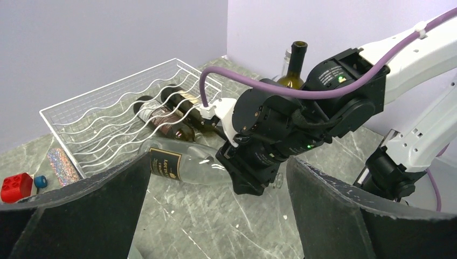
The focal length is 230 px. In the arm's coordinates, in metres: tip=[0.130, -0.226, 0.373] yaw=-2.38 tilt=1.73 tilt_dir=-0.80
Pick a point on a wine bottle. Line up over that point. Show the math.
Wine bottle: pixel (185, 162)
Going straight down, the gripper lands: below the image
Offset right in the image ≈ -0.062 m
Offset up in the image ≈ 0.186 m
Image right, in the arm's axes = (cos(yaw), sin(yaw)) = (cos(-2.38), sin(-2.38)) = (-0.724, -0.690)
Image up, in the arm's axes = (-sin(yaw), cos(yaw)) = (0.690, -0.724)
Move = offset right × image right + offset up × image up = -0.062 × (-0.724, -0.690) + 0.186 × (0.690, -0.724) = (0.173, -0.092) m
Goal = tip + move = (0.130, -0.226) + (0.173, -0.092) = (0.303, -0.318) m
Length of the move = √(0.173² + (-0.092)²) = 0.196 m
Lined up before moving (within 0.02 m)? 0.196 ≥ 0.02, so no
